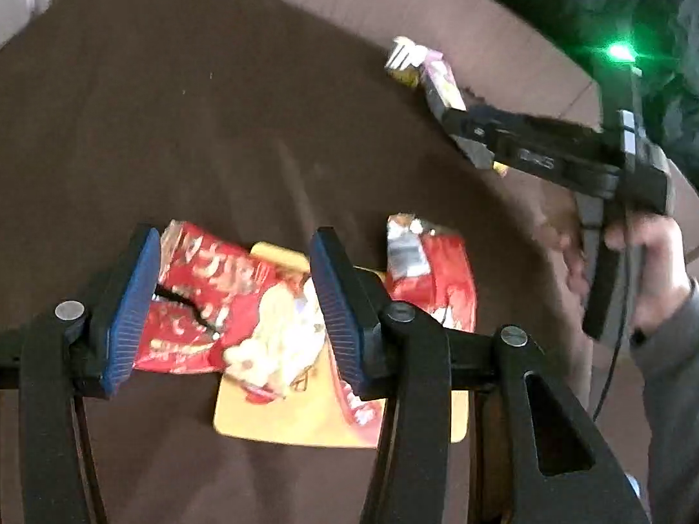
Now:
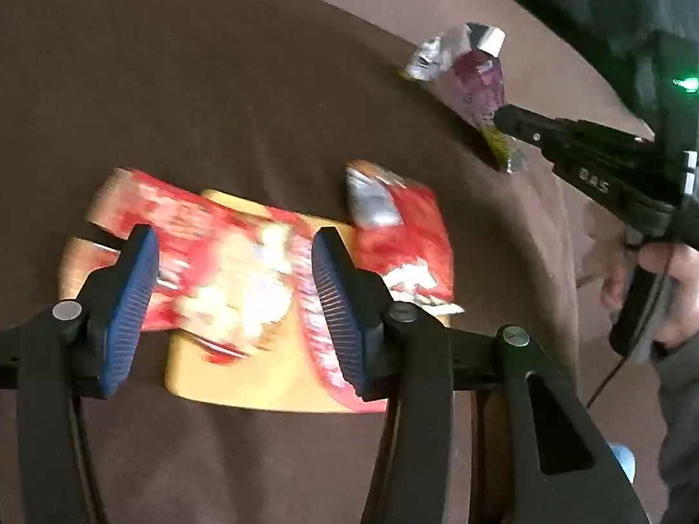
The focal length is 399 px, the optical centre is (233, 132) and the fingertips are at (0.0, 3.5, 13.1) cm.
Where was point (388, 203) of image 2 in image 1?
[419, 252]
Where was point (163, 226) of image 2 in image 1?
[209, 279]
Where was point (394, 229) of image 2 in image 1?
[423, 278]
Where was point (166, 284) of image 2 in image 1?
[213, 334]
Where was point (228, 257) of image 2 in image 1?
[269, 307]
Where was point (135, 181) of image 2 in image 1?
[181, 233]
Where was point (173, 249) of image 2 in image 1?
[219, 301]
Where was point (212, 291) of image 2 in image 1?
[253, 339]
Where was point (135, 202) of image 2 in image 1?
[182, 254]
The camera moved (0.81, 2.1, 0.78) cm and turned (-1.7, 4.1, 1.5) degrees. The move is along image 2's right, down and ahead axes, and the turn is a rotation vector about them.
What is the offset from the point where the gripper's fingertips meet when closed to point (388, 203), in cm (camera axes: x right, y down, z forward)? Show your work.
Same point in image 1: (419, 252)
Lens distortion: too large to triangulate
Depth by eye ≈ 20.0 cm
Right of the camera ≈ 8.3 cm
Down from the camera ≈ 3.8 cm
Offset = (right, down, depth) − fingertips = (8.3, 3.8, 20.0) − (0.0, 3.5, 13.1) = (8.3, 0.3, 6.9) cm
Is that point where the fingertips would close? no
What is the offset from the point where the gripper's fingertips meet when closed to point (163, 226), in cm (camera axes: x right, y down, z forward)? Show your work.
Same point in image 1: (209, 279)
Lens distortion: too large to triangulate
Depth by eye ≈ 15.9 cm
Right of the camera ≈ -2.9 cm
Down from the camera ≈ 3.9 cm
Offset = (right, down, depth) − fingertips = (-2.9, 3.9, 15.9) − (0.0, 3.5, 13.1) = (-2.9, 0.4, 2.8) cm
Is that point where the fingertips would close? no
